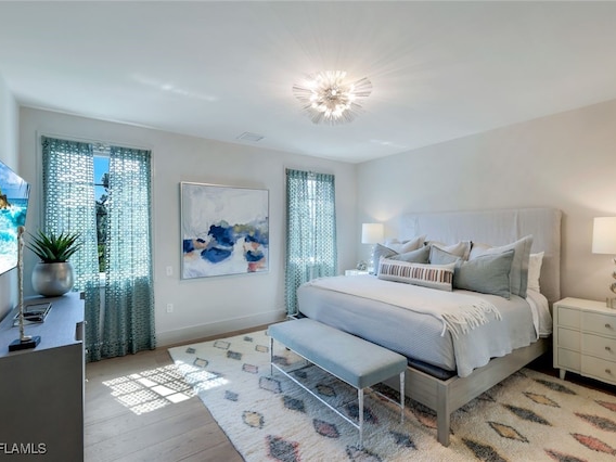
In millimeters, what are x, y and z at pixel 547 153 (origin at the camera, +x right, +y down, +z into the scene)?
(2554, -827, 3109)

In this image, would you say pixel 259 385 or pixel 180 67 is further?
pixel 259 385

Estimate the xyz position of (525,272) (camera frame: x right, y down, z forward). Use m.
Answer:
(2.01, 0.39, 2.70)

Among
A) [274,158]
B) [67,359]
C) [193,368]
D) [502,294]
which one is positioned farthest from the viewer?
[274,158]

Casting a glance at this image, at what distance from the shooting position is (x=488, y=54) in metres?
1.99

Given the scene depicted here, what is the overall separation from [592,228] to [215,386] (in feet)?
12.6

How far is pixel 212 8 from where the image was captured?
162 cm

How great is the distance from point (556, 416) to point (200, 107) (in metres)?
3.94

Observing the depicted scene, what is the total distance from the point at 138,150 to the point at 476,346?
3838 mm

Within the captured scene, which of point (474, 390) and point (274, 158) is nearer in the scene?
point (474, 390)

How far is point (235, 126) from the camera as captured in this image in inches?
138

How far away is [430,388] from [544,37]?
235cm

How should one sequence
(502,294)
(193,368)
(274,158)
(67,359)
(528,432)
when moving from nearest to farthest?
(67,359) < (528,432) < (502,294) < (193,368) < (274,158)

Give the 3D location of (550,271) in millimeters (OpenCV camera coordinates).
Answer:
(2507, 420, 3010)

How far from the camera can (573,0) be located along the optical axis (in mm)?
1511

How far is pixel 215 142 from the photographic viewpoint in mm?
4045

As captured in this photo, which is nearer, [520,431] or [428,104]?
[520,431]

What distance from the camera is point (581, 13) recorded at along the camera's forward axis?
1.60m

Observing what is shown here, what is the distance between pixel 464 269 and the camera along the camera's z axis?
2.83m

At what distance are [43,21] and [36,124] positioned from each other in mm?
1715

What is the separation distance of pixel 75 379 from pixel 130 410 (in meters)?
1.08

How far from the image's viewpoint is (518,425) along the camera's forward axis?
2049mm

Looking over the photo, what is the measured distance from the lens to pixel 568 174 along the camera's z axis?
2.97 m
